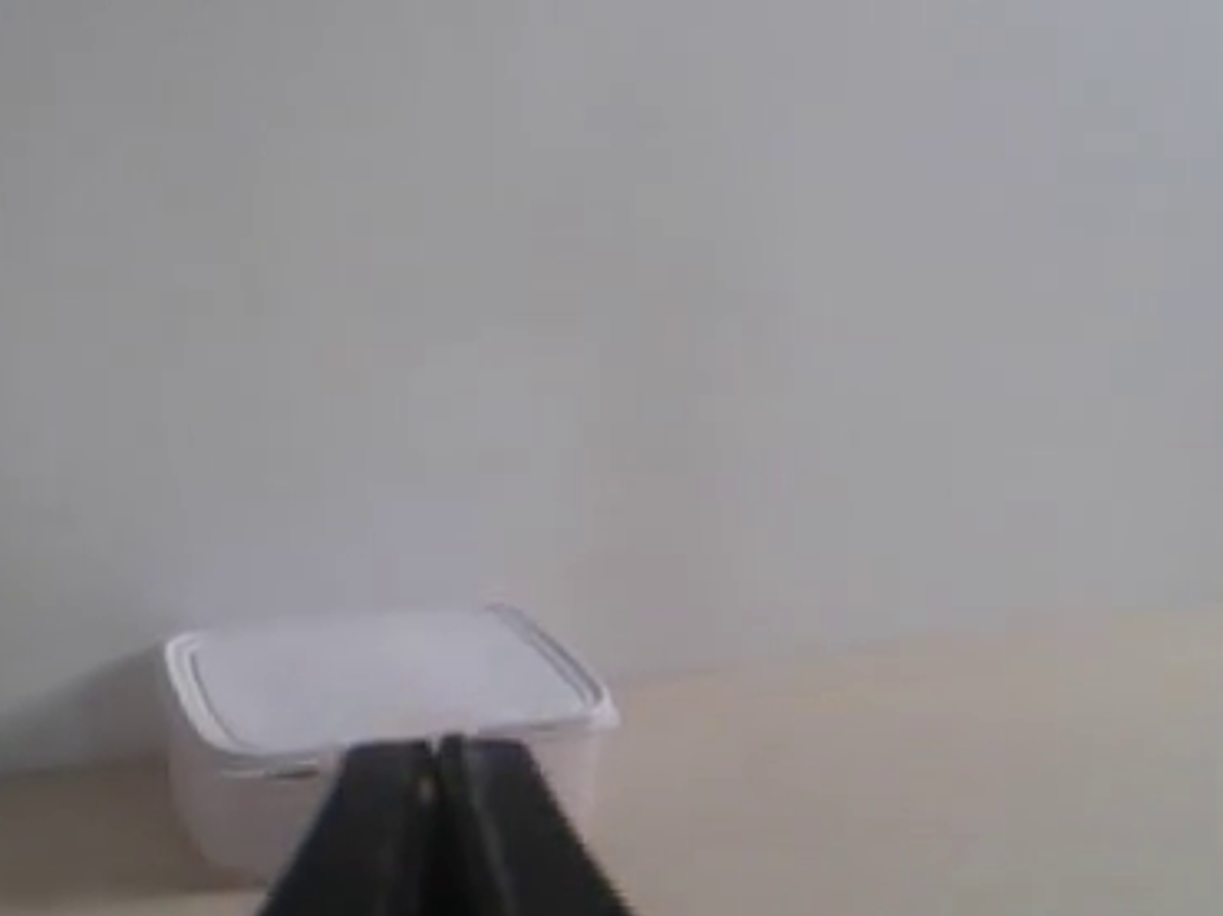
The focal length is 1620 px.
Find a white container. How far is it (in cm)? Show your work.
Position in the image: (275, 696)
Edges: (169, 763), (610, 705)
Apparent size = sqrt((610 - 169)^2 + (763 - 705)^2) = 445 px
Physical size ≈ 19.1 cm
Depth = focal length * physical size / apparent size = 1620 * 19.1 / 445 = 69.5 cm
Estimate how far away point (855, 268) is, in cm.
82.2
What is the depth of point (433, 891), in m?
0.095
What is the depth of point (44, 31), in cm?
64.2
